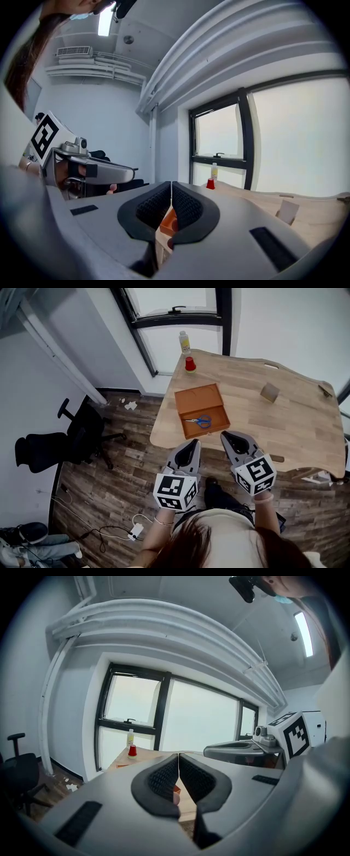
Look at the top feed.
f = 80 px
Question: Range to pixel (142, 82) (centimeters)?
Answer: About 169.9 cm.

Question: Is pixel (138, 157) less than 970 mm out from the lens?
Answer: No.

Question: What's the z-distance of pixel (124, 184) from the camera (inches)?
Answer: About 44.6 in.

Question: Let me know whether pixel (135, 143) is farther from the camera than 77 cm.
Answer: Yes.

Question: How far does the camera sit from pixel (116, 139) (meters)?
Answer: About 1.632 m.

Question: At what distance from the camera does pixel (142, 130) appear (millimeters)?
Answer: About 1976 mm.

